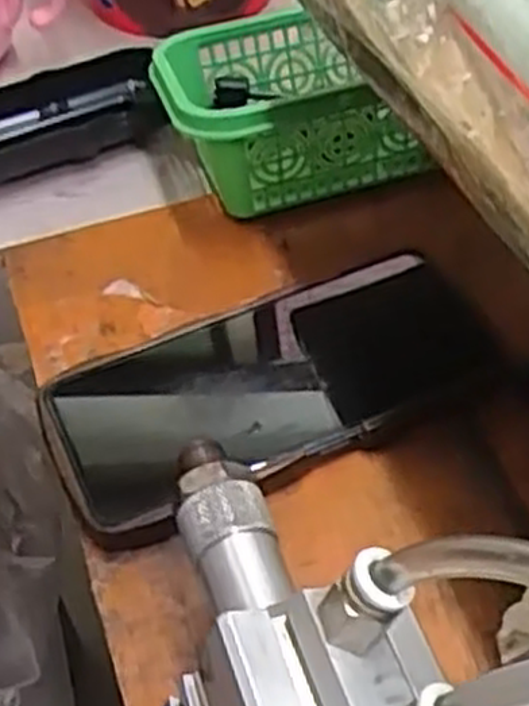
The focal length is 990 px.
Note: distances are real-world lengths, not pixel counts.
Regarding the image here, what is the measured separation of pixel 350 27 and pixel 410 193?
5.98 inches

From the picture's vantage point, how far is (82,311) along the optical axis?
417 millimetres

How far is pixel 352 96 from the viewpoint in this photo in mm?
407

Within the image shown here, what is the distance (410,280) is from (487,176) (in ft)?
0.994

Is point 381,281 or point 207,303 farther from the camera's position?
point 381,281

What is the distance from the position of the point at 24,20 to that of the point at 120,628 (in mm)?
348

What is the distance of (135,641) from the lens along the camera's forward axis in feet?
1.033

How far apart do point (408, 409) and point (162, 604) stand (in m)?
0.109

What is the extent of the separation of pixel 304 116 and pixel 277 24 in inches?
3.31

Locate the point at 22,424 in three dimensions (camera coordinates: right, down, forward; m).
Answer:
(-0.174, 0.052, 0.728)

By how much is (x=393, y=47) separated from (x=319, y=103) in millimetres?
119

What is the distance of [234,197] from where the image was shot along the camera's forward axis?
17.32 inches

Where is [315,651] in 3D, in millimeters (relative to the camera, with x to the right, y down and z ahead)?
(11, 63, 209)

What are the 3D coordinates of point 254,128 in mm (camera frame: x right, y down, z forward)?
(-4, -90, 404)

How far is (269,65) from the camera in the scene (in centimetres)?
48.1

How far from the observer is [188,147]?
0.497 meters

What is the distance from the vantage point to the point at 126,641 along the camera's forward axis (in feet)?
1.037

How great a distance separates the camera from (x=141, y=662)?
309 mm

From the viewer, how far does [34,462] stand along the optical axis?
2.388 ft
